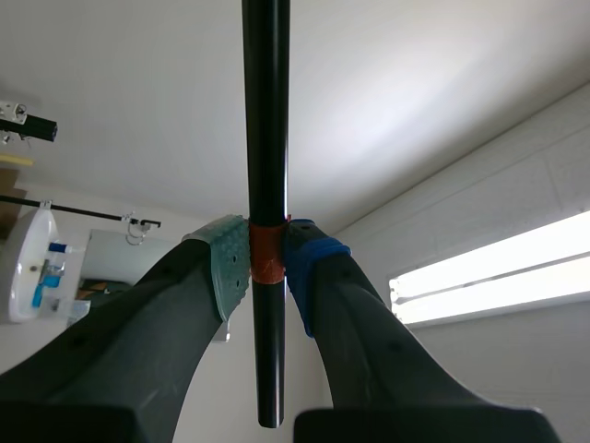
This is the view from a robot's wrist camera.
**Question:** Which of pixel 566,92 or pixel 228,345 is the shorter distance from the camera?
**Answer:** pixel 566,92

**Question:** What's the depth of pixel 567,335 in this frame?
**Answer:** approximately 126 cm

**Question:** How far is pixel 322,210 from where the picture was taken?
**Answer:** approximately 246 cm

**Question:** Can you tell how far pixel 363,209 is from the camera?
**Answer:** approximately 243 cm

